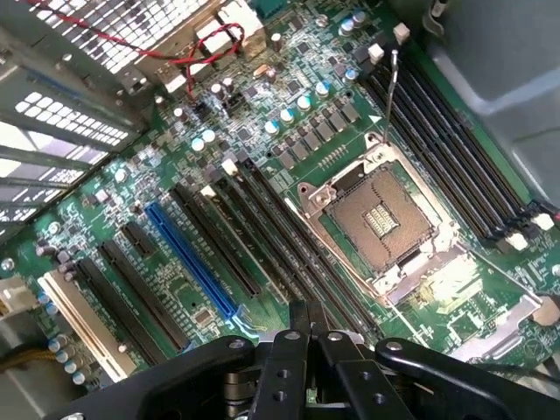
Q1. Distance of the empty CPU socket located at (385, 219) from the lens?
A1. about 9.0 in

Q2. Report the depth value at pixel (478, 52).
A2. about 7.6 in

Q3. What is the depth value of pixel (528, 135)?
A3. about 7.8 in

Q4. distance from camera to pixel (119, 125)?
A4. about 7.9 in

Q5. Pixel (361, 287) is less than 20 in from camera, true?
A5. yep

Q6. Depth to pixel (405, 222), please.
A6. about 8.9 in

